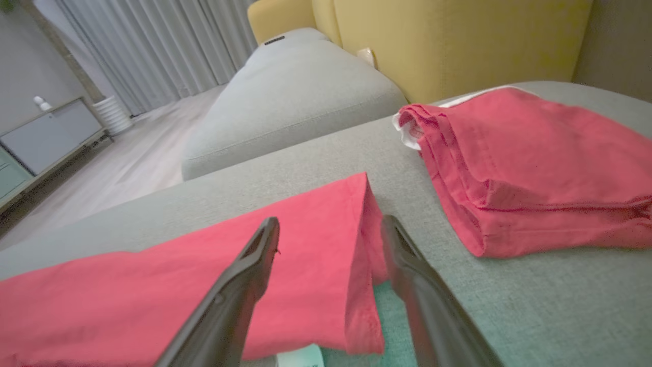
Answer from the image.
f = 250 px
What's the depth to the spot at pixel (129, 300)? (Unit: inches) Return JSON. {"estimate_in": 6.6}
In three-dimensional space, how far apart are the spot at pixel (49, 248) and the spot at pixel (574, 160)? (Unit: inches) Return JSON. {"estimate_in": 22.5}
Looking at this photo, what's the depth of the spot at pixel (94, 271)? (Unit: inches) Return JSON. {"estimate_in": 7.7}
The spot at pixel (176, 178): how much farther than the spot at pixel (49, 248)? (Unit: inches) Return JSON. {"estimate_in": 41.0}
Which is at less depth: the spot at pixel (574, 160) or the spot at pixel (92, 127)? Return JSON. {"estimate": "spot at pixel (574, 160)"}
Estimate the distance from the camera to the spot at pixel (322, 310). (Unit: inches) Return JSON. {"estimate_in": 5.4}
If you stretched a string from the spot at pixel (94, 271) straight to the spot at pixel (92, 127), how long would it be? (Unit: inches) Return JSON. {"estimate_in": 123.4}
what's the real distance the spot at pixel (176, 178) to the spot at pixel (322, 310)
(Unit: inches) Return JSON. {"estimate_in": 58.9}
